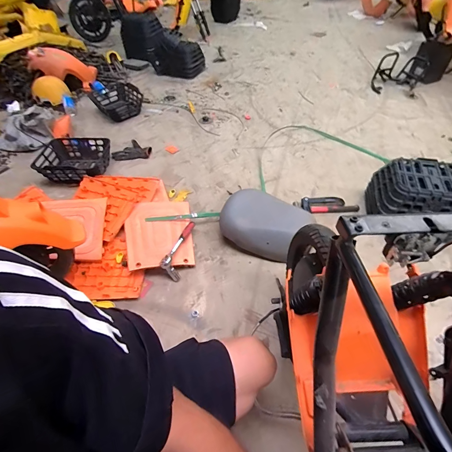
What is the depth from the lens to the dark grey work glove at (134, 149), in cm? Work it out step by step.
Edges: (111, 154), (151, 151)
True span parallel to the image plane ≈ 22.3 cm
Apparent span = √((151 - 111)² + (154 - 151)²) = 40 px
Focal length ≈ 280 px
Distance = focal length × true span / apparent span = 280 × 22.3 / 40 = 156.1 cm
